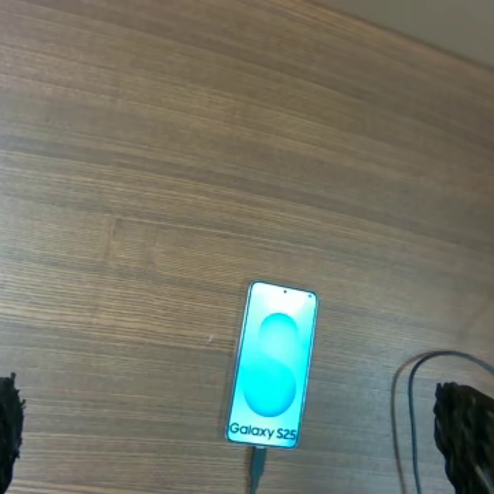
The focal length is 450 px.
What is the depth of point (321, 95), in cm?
48.1
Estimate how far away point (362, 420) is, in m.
0.439
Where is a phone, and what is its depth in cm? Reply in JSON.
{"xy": [271, 379], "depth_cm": 41.1}
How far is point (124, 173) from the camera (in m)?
0.407
